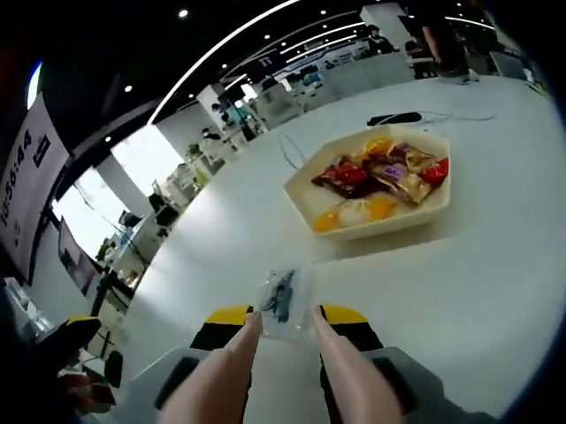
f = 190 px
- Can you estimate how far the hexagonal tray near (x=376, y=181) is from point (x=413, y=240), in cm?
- 7.9 centimeters.
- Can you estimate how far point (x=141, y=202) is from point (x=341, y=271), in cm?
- 508.9 centimeters.
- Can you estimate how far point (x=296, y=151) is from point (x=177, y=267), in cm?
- 37.5 centimeters.
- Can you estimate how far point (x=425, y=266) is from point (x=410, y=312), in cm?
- 3.8 centimeters.
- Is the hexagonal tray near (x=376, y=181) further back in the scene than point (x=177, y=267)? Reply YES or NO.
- NO.
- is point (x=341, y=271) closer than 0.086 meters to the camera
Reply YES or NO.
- NO.
